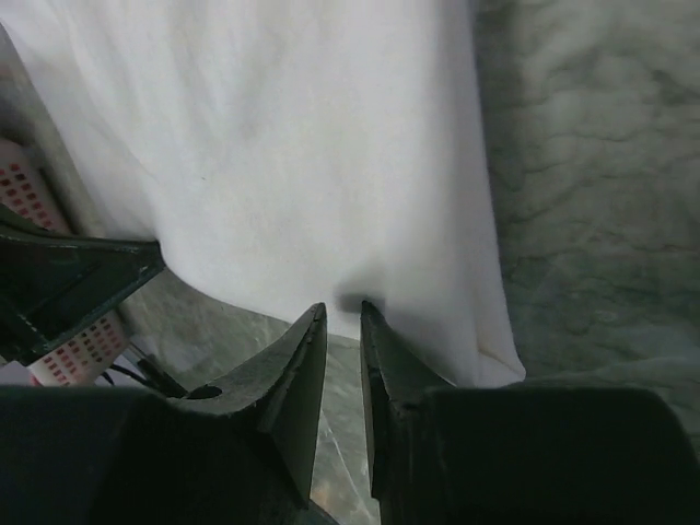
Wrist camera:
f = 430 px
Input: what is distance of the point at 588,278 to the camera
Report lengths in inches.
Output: 3.6
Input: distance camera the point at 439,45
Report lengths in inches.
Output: 3.4
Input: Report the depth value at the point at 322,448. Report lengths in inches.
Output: 10.5
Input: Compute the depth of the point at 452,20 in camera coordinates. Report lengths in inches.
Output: 3.2
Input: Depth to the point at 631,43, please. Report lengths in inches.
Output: 2.7
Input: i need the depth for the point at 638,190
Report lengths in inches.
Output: 3.1
